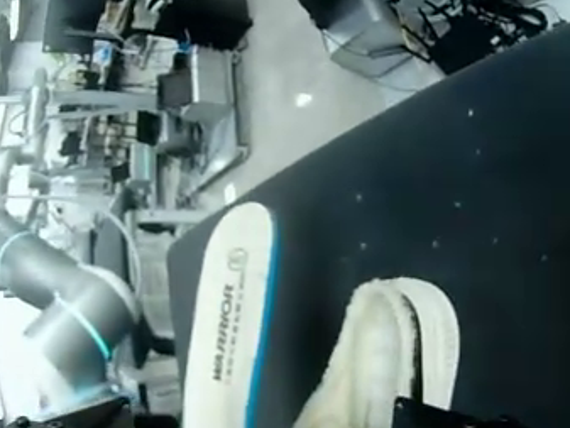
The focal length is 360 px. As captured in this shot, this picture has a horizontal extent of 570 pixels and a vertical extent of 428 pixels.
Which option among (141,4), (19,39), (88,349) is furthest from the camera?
(19,39)

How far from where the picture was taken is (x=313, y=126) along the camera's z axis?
149.1 cm

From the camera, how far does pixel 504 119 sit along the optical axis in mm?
206

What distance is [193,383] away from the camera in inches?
7.25

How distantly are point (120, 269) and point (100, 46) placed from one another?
1631 mm

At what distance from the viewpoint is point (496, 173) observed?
21.2cm

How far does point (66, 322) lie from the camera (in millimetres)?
337

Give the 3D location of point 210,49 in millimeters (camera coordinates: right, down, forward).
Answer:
(-428, -1023, 2002)

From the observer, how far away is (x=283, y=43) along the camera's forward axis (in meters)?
1.706

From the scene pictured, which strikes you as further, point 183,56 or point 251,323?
point 183,56

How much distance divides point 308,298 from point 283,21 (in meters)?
1.758

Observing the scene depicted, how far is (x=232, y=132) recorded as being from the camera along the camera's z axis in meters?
1.941

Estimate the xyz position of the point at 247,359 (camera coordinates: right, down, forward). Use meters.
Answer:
(-0.017, 0.067, 0.155)

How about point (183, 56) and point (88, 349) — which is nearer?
point (88, 349)

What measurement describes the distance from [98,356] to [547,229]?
1.455 feet

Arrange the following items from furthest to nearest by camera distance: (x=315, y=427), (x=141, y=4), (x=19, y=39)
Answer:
(x=19, y=39), (x=141, y=4), (x=315, y=427)

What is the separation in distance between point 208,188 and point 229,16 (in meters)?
1.126

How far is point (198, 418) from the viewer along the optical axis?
0.569 feet

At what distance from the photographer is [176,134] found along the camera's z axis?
228.1 centimetres

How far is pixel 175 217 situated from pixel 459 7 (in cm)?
129.9

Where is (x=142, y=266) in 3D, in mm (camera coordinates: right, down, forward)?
(-548, 191, 1297)

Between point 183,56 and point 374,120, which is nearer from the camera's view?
point 374,120

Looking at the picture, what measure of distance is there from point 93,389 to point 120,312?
0.102 m
